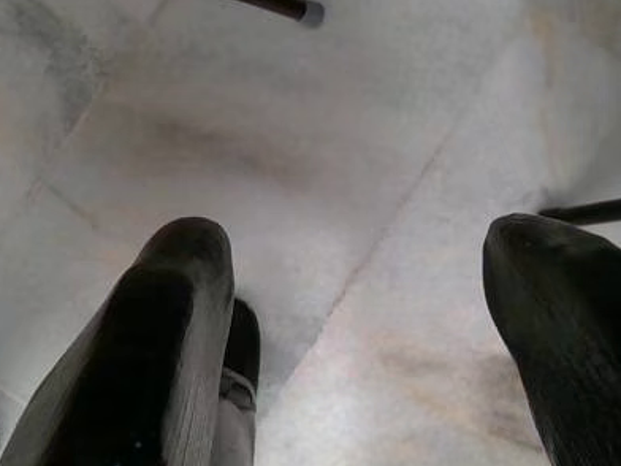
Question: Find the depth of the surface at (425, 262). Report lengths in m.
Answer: Around 0.654 meters.

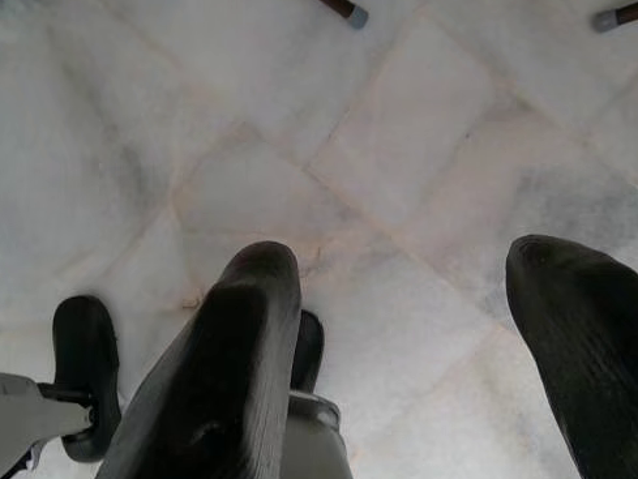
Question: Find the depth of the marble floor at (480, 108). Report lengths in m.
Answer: Around 0.669 meters.

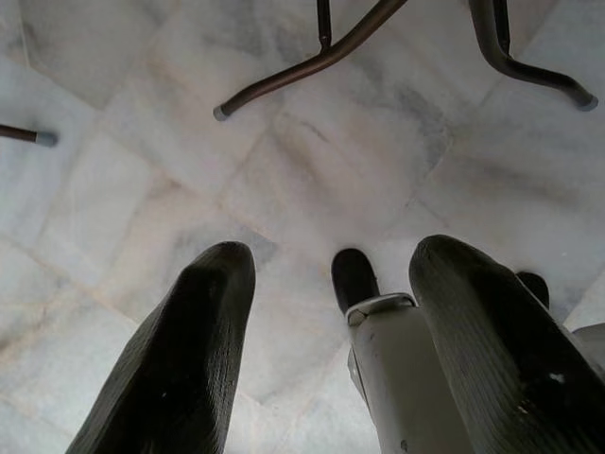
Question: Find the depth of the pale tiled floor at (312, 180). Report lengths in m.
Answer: Around 0.677 meters.

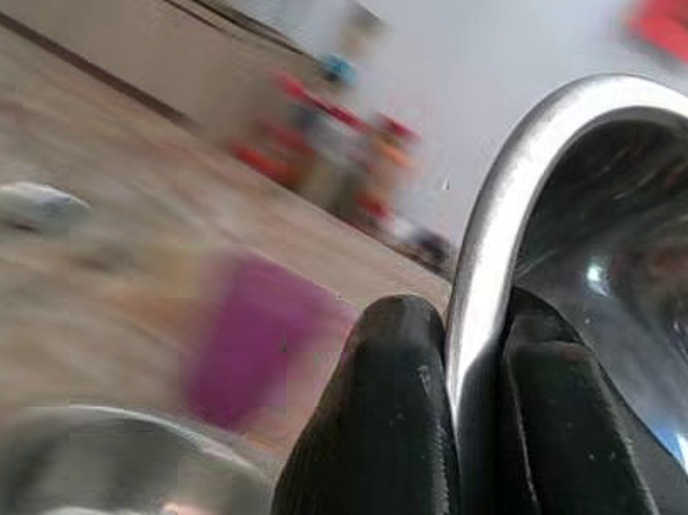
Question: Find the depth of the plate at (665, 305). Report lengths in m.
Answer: Around 0.166 meters.

